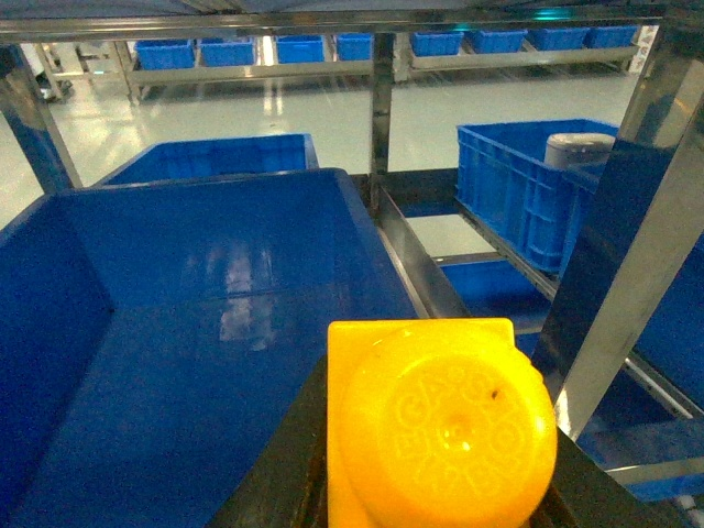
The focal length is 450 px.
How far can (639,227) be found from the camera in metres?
0.211

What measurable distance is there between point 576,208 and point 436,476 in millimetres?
614

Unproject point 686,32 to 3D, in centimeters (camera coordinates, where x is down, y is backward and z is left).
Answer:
(-9.7, -17.6, -13.0)

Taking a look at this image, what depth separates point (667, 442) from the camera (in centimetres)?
41.8

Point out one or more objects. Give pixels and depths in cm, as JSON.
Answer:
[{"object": "yellow block", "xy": [439, 425], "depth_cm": 6.1}, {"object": "pale round roll", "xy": [578, 149], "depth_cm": 83.2}]

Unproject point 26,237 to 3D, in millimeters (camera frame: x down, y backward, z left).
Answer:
(-39, -446, 339)

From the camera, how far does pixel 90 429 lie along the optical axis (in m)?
0.437

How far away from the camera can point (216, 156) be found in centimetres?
93.8

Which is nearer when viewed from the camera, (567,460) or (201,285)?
(567,460)

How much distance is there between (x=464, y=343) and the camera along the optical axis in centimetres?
6.6

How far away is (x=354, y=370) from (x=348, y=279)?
42.0 centimetres

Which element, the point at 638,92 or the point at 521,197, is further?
the point at 521,197

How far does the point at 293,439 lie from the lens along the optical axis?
0.233 feet

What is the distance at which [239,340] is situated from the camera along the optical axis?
542mm

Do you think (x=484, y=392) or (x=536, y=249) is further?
(x=536, y=249)

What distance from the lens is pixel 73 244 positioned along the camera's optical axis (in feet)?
1.714

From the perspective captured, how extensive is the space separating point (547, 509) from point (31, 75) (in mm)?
987

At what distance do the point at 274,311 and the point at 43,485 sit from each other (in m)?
0.291
